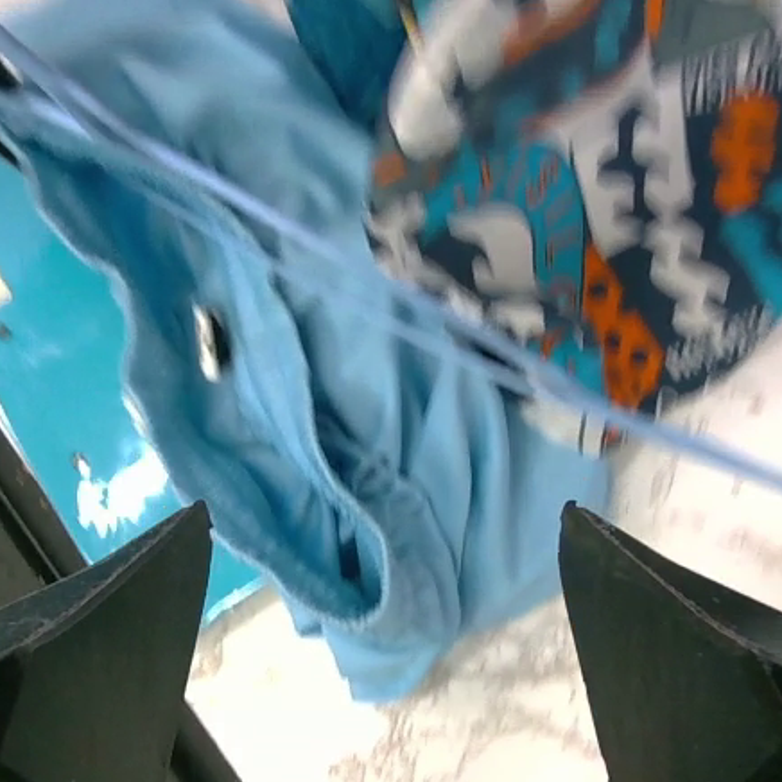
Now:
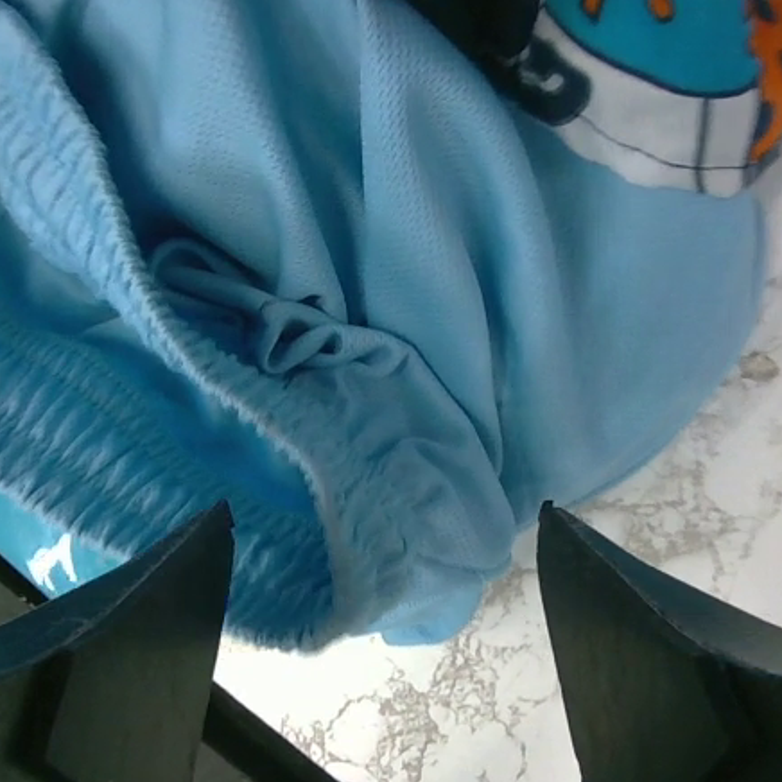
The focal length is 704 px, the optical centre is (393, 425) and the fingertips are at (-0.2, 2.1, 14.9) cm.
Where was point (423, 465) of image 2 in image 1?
[420, 564]
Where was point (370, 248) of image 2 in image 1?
[422, 444]
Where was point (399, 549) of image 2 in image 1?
[404, 605]
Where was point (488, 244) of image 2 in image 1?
[478, 455]
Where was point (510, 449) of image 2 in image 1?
[465, 570]
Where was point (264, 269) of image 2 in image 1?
[365, 441]
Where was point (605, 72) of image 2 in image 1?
[543, 390]
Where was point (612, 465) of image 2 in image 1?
[519, 595]
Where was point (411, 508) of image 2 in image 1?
[411, 585]
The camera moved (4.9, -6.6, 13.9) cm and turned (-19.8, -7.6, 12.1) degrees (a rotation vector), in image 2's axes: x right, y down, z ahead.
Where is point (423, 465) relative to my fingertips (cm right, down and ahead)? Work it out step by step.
In image 1: (420, 564)
Lens distortion: small
Corrected for the turn = (420, 564) rotated by (19.8, 7.6, -12.1) degrees = (517, 301)
Parallax in y = 301 - 465 = -164 px
Pixels from centre = 301 - 425 = -124 px
Depth = (focal length * move down - pixels from centre * move ahead) / parallax = (704 * (-6.6) - (-124) * 13.9) / (-164) = (-4646.4 - (-1723.6)) / (-164) = -2922.8 / (-164) = 17.8 cm
Right of the camera = (x - centre x) * depth / focal length = (423 - 393) * 17.8 / 704 = 0.8 cm
Down from the camera = (y - centre y) * depth / focal length = (465 - 425) * 17.8 / 704 = 1.0 cm
Offset = (right, down, depth) - fingertips = (0.8, 1.0, 17.8) - (-0.2, 2.1, 14.9) = (1.0, -1.1, 2.9) cm
Between the fingers? no
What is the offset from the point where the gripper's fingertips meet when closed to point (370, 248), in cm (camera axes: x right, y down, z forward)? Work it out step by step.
In image 1: (422, 444)
Lens distortion: small
Corrected for the turn = (422, 444) rotated by (19.8, 7.6, -12.1) degrees = (498, 175)
Parallax in x = 498 - 370 = 128 px
Pixels from centre = 498 - 393 = 105 px
Depth = (focal length * move right - pixels from centre * move ahead) / parallax = (704 * 4.9 - 105 * 13.9) / 128 = (3449.6 - 1459.5) / 128 = 1990.1 / 128 = 15.5 cm
Right of the camera = (x - centre x) * depth / focal length = (370 - 393) * 15.5 / 704 = -0.5 cm
Down from the camera = (y - centre y) * depth / focal length = (248 - 425) * 15.5 / 704 = -3.9 cm
Offset = (right, down, depth) - fingertips = (-0.5, -3.9, 15.5) - (-0.2, 2.1, 14.9) = (-0.3, -6.0, 0.6) cm
Between the fingers? no
